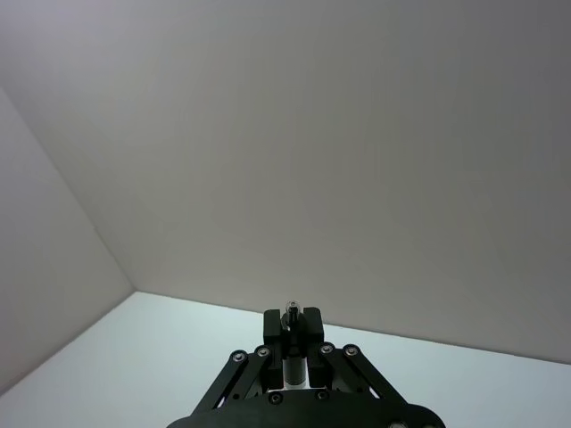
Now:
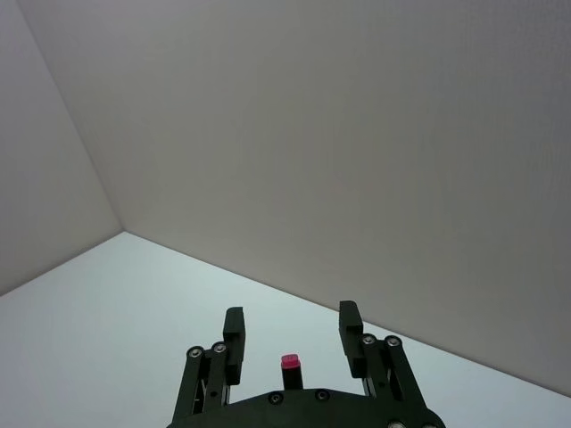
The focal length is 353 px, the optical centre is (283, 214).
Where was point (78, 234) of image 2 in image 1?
[95, 301]
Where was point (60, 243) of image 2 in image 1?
[80, 313]
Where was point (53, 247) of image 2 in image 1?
[74, 318]
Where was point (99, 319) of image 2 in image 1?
[125, 373]
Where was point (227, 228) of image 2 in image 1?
[225, 269]
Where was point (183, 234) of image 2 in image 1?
[189, 283]
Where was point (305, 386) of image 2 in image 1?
hidden
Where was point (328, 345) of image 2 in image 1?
hidden
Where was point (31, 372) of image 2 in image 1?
out of view
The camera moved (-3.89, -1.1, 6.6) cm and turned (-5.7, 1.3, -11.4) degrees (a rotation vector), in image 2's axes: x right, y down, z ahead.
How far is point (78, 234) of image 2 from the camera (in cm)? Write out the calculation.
Same point in image 1: (95, 301)
Lens distortion: small
Without the rotation = (95, 301) rotated by (5.7, -1.3, 11.4) degrees = (77, 226)
Disparity in y = 226 − 234 = -8 px, too small to triangulate
Depth ≈ 77.5 cm
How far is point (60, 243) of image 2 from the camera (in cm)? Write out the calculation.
Same point in image 1: (80, 313)
Lens distortion: small
Without the rotation = (80, 313) rotated by (5.7, -1.3, 11.4) degrees = (61, 235)
Disparity in y = 235 − 243 = -8 px, too small to triangulate
Depth ≈ 75.0 cm
